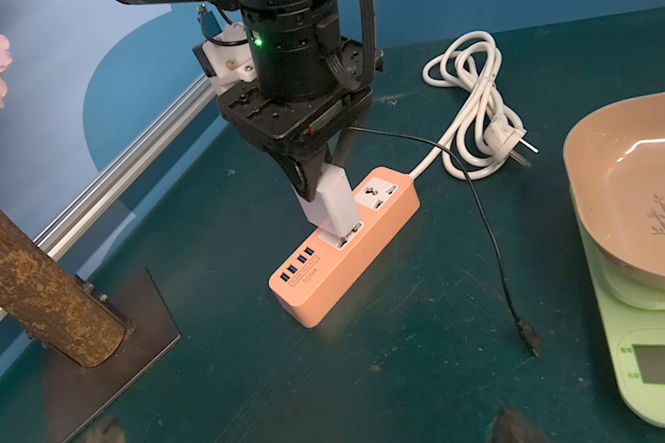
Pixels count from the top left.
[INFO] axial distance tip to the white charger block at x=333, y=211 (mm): 227
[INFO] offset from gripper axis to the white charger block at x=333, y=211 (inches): right by 0.8, then down by 3.3
